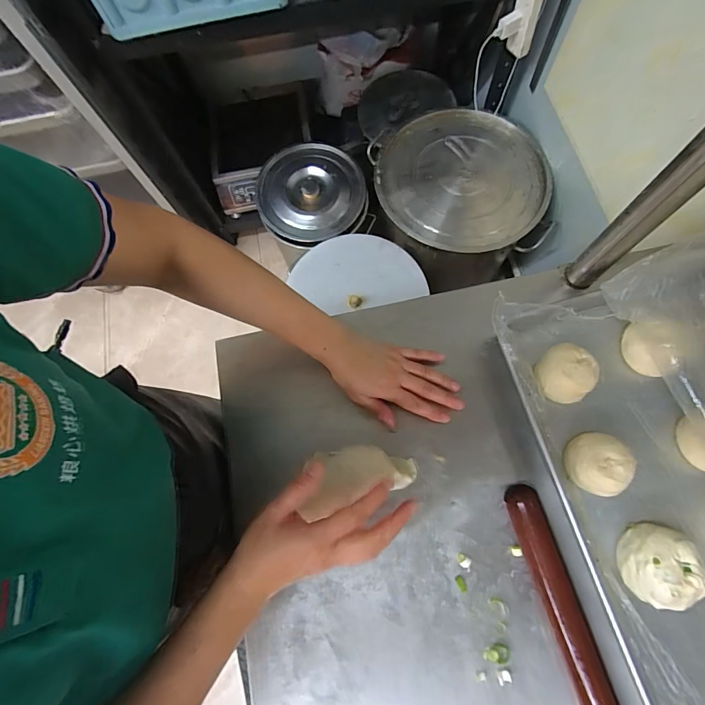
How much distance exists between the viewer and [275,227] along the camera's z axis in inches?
45.28

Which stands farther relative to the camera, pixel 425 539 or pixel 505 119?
pixel 505 119

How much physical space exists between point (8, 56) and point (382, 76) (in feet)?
3.409

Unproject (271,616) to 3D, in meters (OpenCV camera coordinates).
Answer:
(-0.089, 0.294, 0.453)

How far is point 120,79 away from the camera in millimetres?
900

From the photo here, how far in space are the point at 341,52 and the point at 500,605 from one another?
5.143 feet

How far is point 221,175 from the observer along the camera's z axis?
135.4 cm

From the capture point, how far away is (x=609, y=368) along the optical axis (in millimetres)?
502

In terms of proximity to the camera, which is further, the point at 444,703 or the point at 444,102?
the point at 444,102

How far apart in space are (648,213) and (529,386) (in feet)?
0.725

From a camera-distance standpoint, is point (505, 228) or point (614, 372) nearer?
point (614, 372)

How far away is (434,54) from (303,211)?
0.701 metres

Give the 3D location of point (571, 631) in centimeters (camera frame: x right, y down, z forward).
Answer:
(24.5, 31.0, 43.7)

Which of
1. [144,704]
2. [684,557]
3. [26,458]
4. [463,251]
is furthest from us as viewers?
[463,251]

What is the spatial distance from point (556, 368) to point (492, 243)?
62.8cm

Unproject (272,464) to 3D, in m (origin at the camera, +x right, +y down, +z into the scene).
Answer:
(-0.102, 0.145, 0.523)

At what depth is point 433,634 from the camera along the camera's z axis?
44.0cm

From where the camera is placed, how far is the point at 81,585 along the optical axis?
0.215 metres

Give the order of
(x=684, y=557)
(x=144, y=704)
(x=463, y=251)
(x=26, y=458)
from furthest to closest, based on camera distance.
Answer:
(x=463, y=251)
(x=684, y=557)
(x=144, y=704)
(x=26, y=458)

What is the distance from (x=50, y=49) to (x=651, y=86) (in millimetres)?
1122

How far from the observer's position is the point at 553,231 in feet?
3.520

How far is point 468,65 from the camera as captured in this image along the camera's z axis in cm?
122.1

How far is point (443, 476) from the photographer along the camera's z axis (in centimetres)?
48.0
